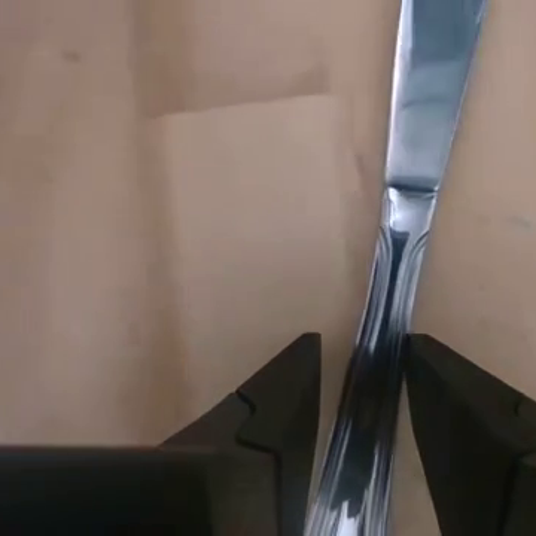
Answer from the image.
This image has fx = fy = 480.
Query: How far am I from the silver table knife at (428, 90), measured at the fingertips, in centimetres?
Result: 6.2
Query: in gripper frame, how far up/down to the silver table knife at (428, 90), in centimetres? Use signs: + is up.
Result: 5.6
